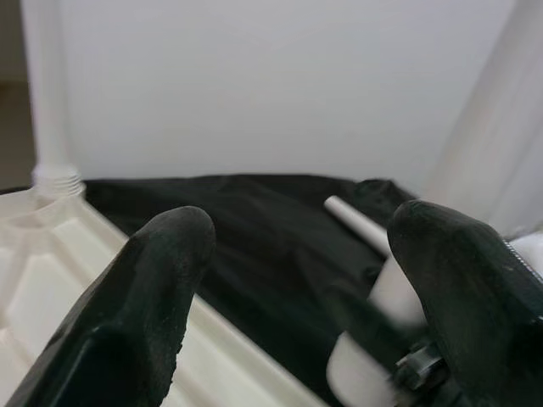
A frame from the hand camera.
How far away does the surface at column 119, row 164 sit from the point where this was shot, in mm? about 456 mm
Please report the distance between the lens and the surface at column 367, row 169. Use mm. about 776 mm
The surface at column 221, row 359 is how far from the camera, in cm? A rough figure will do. about 31 cm
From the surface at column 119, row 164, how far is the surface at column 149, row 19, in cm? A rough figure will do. about 18 cm
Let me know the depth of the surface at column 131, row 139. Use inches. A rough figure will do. about 18 in
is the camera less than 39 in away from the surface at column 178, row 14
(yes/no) yes
